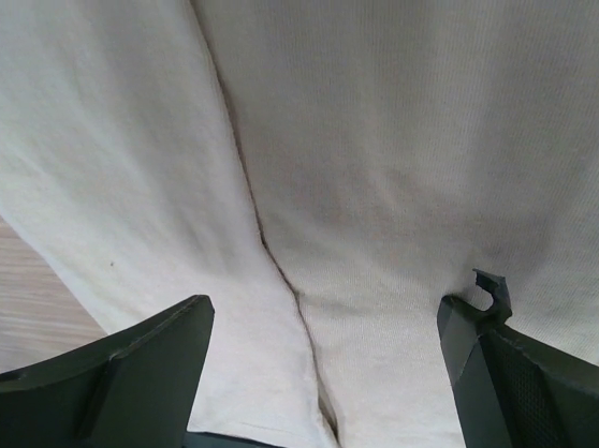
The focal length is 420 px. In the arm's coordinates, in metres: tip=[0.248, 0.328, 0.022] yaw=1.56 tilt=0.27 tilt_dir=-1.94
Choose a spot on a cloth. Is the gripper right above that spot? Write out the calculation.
Cloth: at (423, 142)
Spot straight below the gripper: (330, 287)
Gap right in the picture ≈ 0.024 m
Gap up in the picture ≈ 0.063 m
Picture right, in the arm's axes = (cos(yaw), sin(yaw)) = (cos(1.56), sin(1.56)) = (0.011, 1.000)
Picture up, in the arm's axes = (-sin(yaw), cos(yaw)) = (-1.000, 0.011)
Move = gap right * picture right + gap up * picture up = 0.024 * (0.011, 1.000) + 0.063 * (-1.000, 0.011) = (-0.063, 0.025) m
Target = tip + move = (0.248, 0.328) + (-0.063, 0.025) = (0.185, 0.353) m
Distance to move = sqrt((-0.063)^2 + 0.025^2) = 0.068 m
Lined up (within 0.02 m)? 0.068 >= 0.02, so no
